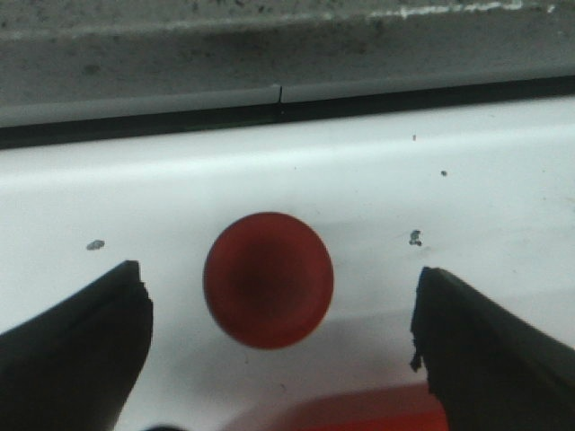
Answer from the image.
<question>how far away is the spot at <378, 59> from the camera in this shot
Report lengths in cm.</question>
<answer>roughly 15 centimetres</answer>
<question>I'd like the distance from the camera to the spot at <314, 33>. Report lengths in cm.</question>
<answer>roughly 13 centimetres</answer>
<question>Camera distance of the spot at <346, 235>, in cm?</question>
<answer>roughly 21 centimetres</answer>
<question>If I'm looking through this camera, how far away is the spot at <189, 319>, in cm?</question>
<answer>roughly 19 centimetres</answer>
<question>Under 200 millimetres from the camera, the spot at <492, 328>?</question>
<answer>yes</answer>
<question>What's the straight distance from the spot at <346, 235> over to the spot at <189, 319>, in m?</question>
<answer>roughly 0.08 metres</answer>
